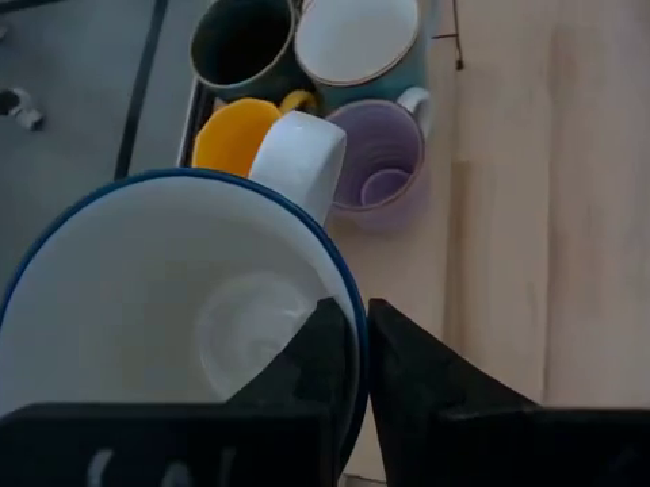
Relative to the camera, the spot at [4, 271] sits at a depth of 1775 mm.
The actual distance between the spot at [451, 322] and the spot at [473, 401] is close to 355 mm.
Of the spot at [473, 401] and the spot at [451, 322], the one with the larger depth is the spot at [451, 322].
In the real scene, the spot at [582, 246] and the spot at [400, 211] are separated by 168 mm, point to point.
